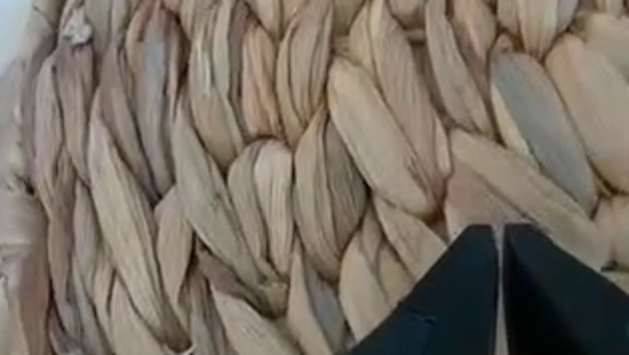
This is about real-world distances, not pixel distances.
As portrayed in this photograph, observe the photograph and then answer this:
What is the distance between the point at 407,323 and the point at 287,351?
0.229ft

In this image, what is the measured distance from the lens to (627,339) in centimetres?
6.4

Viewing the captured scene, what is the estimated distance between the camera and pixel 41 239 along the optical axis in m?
0.17

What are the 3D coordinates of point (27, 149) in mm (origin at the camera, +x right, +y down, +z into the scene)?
(-70, -7, 176)

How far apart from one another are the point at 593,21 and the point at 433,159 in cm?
4.5

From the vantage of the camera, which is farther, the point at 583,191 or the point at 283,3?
the point at 283,3

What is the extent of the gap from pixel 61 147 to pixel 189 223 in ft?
0.13

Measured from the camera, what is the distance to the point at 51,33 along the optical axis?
17.9cm

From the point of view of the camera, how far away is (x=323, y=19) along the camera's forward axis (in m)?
0.15

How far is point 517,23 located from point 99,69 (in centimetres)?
10.3

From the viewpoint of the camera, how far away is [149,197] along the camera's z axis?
158 millimetres

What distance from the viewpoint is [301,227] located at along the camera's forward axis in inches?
5.65

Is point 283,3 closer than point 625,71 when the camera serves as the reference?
No

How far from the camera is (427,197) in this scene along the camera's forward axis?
0.13m

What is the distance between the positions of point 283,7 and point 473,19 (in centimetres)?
4.7

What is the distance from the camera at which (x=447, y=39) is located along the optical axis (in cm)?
13.8

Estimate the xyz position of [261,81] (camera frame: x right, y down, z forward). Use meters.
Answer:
(-0.012, -0.022, 0.154)

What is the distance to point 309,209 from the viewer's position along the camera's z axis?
143 mm

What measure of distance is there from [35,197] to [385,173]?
0.09m

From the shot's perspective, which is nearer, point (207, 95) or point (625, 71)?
point (625, 71)

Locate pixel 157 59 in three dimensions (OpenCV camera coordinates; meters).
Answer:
(-0.037, -0.029, 0.164)
